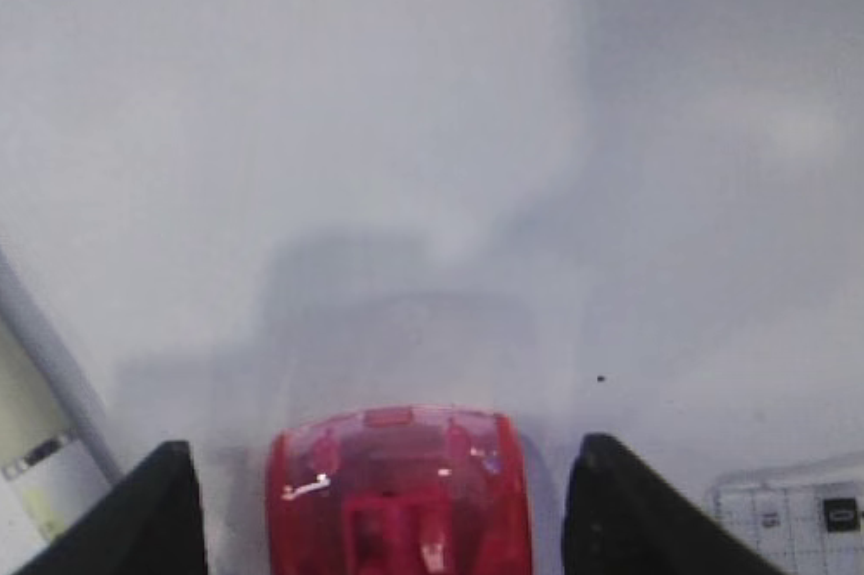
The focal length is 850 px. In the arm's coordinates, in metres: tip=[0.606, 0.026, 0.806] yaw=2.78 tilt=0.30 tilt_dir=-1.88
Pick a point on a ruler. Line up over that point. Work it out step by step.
Ruler: pixel (818, 539)
Spot straight below the gripper: (377, 462)
Offset right in the picture ≈ 0.069 m
Offset up in the picture ≈ -0.016 m
Picture right, in the arm's axes = (cos(yaw), sin(yaw)) = (cos(2.78), sin(2.78)) = (-0.935, 0.354)
Picture up, in the arm's axes = (-sin(yaw), cos(yaw)) = (-0.354, -0.935)
Move = offset right * picture right + offset up * picture up = 0.069 * (-0.935, 0.354) + (-0.016) * (-0.354, -0.935) = (-0.059, 0.039) m
New position = tip + move = (0.606, 0.026) + (-0.059, 0.039) = (0.547, 0.065) m
Distance to move = sqrt((-0.059)^2 + 0.039^2) = 0.071 m
Lined up before the move (within 0.02 m)? 0.071 >= 0.02, so no
